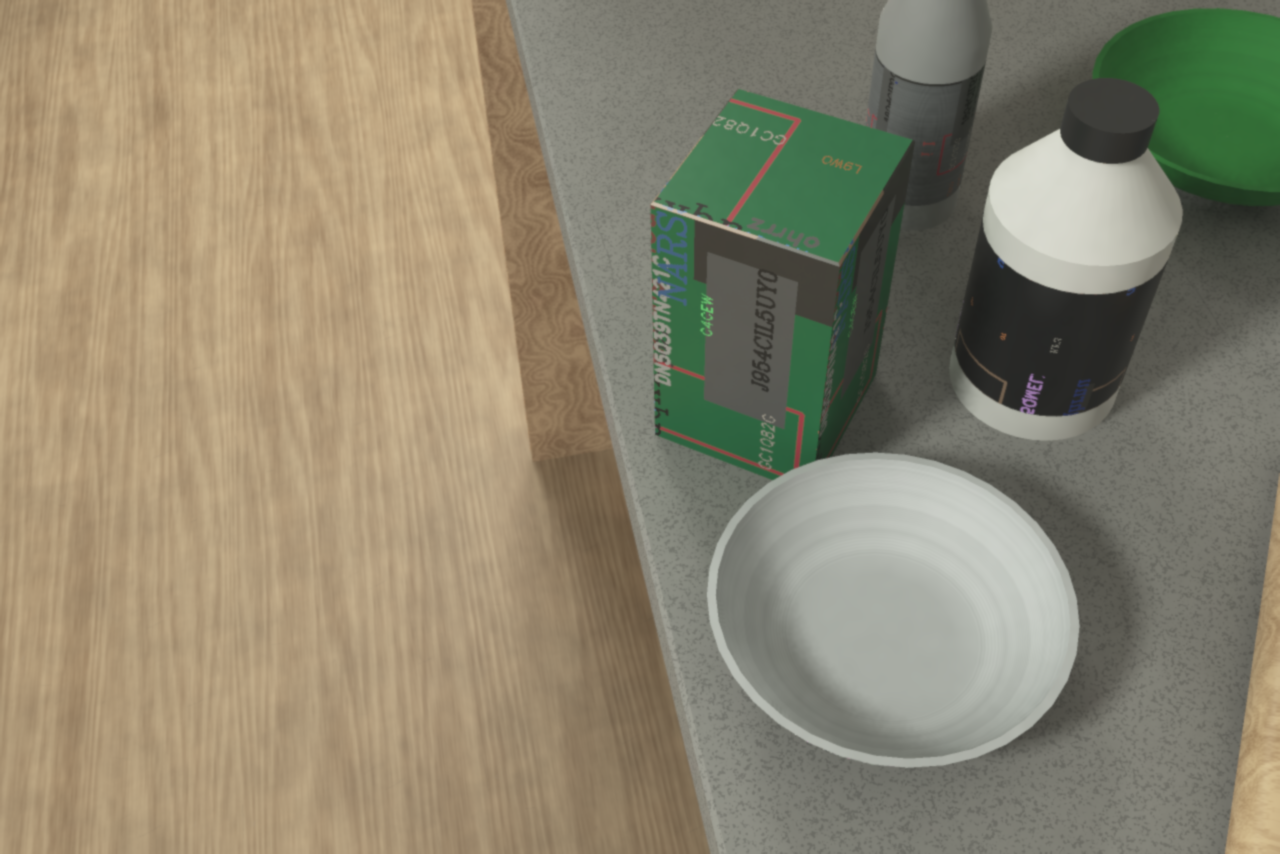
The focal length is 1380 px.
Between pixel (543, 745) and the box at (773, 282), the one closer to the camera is the box at (773, 282).
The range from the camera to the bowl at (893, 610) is 498mm.
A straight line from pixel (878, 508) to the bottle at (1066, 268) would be 110mm long.
